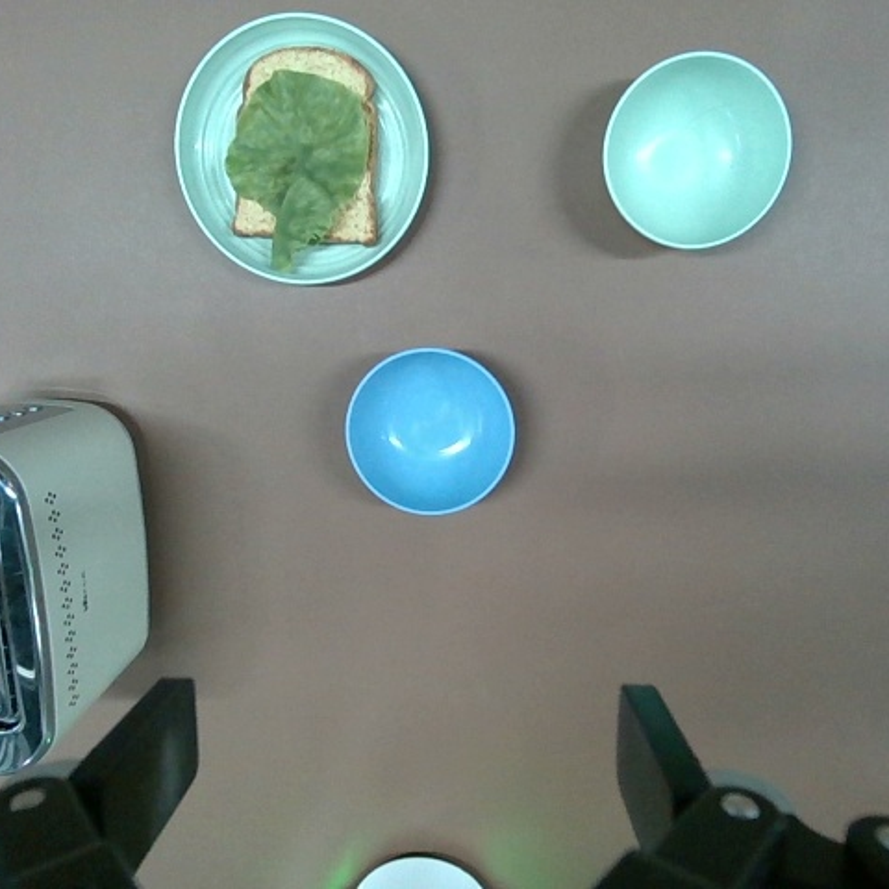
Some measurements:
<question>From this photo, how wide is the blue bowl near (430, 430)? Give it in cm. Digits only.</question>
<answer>13.8</answer>
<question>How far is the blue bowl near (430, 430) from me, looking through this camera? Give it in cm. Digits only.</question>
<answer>61.1</answer>
